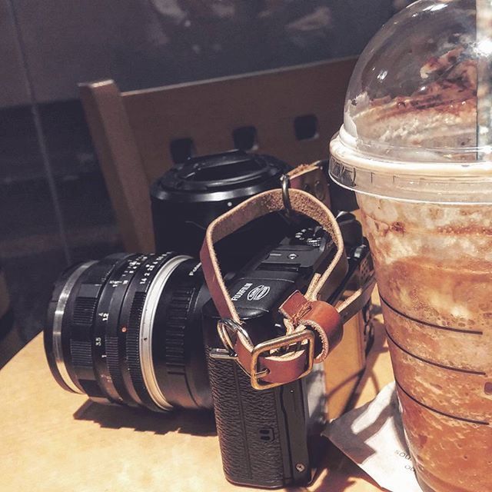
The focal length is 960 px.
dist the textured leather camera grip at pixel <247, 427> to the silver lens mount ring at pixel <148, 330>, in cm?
6.2 cm.
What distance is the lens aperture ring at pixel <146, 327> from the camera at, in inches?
15.7 in.
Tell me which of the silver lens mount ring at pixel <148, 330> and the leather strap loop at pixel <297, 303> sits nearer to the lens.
The leather strap loop.
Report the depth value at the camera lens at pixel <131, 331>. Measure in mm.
401 mm.
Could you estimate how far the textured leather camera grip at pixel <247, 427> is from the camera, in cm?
36.7 cm.
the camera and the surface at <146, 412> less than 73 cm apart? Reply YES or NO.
YES.
